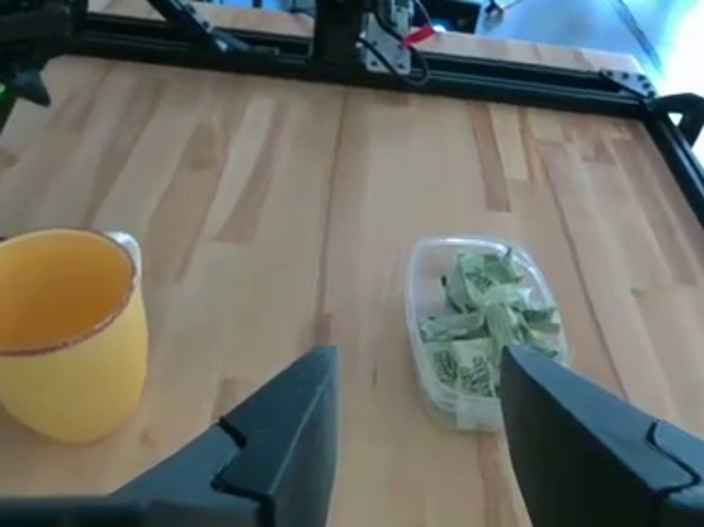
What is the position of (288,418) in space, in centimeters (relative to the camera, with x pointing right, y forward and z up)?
(-0.8, 7.5, -1.9)

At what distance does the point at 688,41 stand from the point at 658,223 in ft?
11.26

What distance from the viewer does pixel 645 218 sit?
0.56 m

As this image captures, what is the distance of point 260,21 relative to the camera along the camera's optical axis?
2.510ft

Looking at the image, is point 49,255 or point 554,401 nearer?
point 554,401

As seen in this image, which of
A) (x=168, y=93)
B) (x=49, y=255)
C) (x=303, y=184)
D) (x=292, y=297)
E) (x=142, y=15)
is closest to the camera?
(x=49, y=255)

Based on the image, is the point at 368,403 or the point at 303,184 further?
the point at 303,184

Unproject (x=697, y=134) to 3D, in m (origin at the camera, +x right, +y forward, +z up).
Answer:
(0.396, 0.676, 0.148)

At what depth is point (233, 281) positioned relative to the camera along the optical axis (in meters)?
0.46

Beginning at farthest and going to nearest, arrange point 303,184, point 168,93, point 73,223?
point 168,93 → point 303,184 → point 73,223

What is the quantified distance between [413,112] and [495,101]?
0.352ft

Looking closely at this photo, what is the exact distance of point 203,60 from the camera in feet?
2.25

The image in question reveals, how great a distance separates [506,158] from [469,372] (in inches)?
12.40

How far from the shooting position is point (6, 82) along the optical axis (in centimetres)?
35.9

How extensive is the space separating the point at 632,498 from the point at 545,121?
0.67 m

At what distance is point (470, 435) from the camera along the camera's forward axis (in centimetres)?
37.5

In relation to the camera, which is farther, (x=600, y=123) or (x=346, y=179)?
(x=600, y=123)

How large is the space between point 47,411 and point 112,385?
0.03 meters

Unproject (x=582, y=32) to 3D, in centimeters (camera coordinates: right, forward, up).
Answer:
(127.7, 330.8, 127.9)

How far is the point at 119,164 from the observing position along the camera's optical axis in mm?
547

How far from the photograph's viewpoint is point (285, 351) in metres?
0.41

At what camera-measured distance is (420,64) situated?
0.70m
